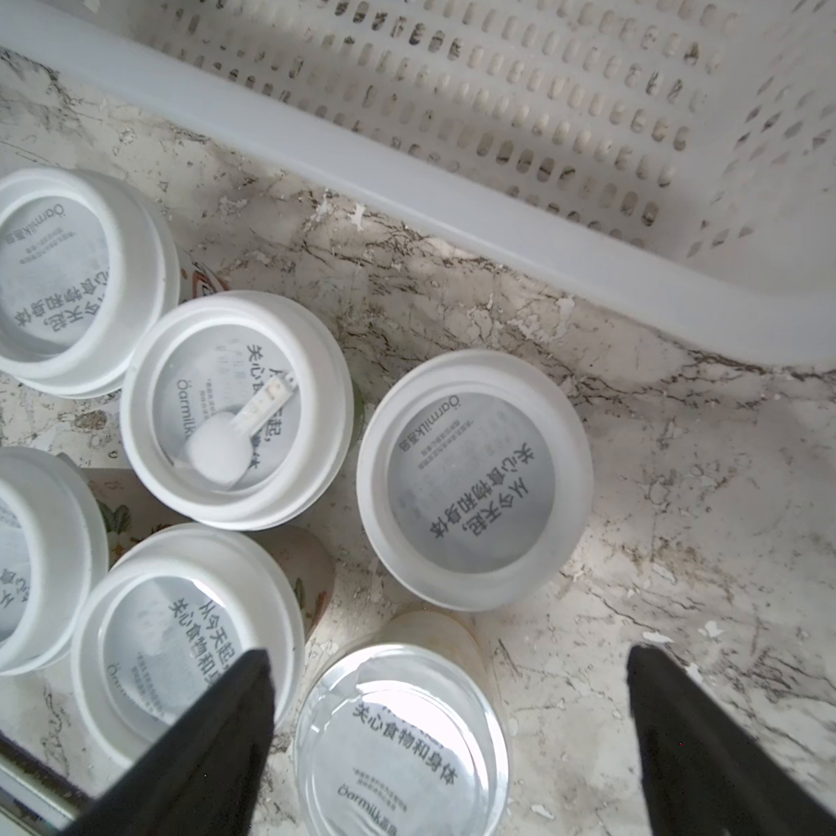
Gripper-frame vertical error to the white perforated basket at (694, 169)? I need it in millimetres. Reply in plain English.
The up/down move of the end effector in its own frame that lines it up with the white perforated basket at (694, 169) is 86 mm up.
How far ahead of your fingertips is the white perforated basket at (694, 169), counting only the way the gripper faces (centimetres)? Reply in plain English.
Moving straight along its axis, the tool tip reaches the level of the white perforated basket at (694, 169) after 15.5 cm.
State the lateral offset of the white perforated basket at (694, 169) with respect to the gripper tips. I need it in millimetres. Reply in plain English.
Centering the tool tip on the white perforated basket at (694, 169) calls for a sideways translation of 104 mm to the right.
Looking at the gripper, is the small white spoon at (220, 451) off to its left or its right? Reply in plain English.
Aligning the TCP with the small white spoon at (220, 451) requires a shift to the left.
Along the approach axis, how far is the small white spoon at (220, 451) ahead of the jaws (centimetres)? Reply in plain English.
The gripper's remaining advance to be level with the small white spoon at (220, 451) is 6.2 cm.
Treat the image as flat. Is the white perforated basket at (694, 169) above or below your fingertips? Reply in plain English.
In the image, the white perforated basket at (694, 169) is above the fingertips.
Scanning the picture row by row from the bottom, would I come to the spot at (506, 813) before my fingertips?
Yes.
